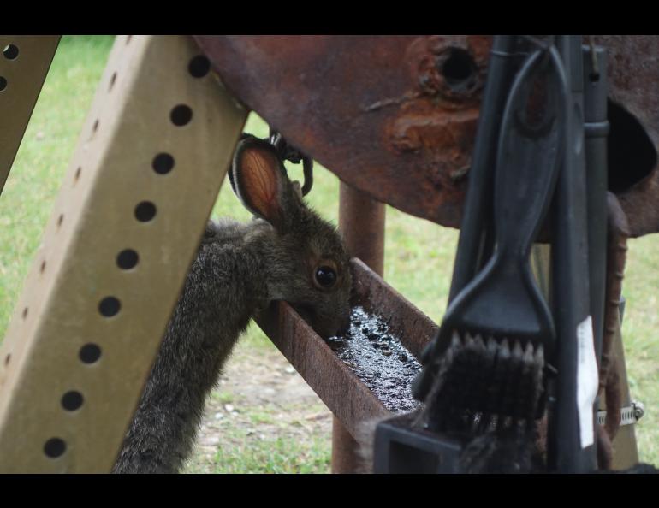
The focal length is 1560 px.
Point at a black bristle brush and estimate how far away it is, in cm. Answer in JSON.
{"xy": [503, 289], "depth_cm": 72.1}
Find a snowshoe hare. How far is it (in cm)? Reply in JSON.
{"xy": [234, 300], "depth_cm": 120.5}
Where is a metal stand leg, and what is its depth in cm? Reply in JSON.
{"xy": [373, 254], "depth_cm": 131.9}
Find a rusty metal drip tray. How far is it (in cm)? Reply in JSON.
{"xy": [358, 351], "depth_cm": 115.2}
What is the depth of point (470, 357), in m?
0.719
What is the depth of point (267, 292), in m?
1.220
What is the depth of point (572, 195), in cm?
73.4
